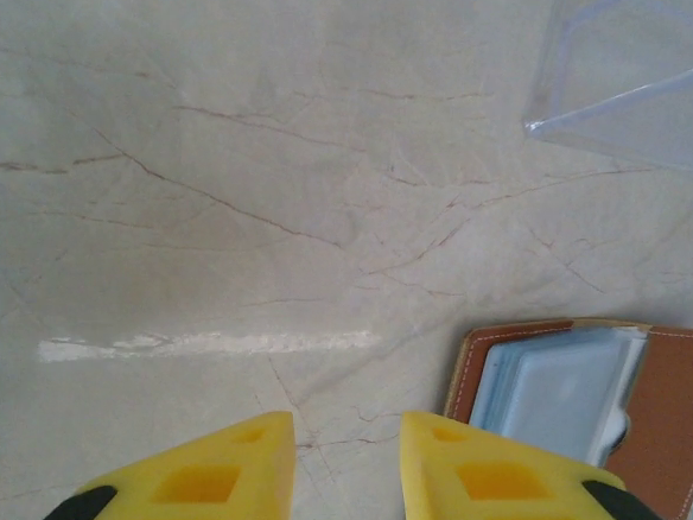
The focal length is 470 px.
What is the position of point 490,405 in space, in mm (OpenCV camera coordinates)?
(51, 52, 165)

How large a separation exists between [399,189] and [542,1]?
0.07 meters

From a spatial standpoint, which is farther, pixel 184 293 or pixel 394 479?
pixel 394 479

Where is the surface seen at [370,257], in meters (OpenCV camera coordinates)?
(0.007, -0.001, 0.138)

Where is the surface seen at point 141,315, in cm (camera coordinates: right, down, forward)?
(-5.1, 1.4, 11.4)

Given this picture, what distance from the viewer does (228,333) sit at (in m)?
0.13

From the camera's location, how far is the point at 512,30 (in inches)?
5.28

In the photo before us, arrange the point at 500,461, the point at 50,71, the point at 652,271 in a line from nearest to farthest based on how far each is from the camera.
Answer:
the point at 500,461, the point at 50,71, the point at 652,271

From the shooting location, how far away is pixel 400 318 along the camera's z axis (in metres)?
0.15

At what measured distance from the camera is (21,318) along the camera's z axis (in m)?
0.10

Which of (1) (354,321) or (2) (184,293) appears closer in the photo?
(2) (184,293)

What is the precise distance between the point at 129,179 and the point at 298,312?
0.185 ft

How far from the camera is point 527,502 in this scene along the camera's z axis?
5.9cm

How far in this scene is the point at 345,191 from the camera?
0.419 feet

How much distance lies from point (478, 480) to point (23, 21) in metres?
0.12

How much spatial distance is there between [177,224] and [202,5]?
0.160 ft

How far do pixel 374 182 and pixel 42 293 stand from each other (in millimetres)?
86

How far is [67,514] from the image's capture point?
0.190 feet

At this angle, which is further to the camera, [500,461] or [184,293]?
[184,293]

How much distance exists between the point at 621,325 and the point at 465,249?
9.5 centimetres

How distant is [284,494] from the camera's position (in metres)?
0.08

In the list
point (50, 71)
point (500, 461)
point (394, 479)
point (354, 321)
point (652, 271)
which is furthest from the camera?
point (652, 271)

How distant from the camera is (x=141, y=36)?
9.6 centimetres
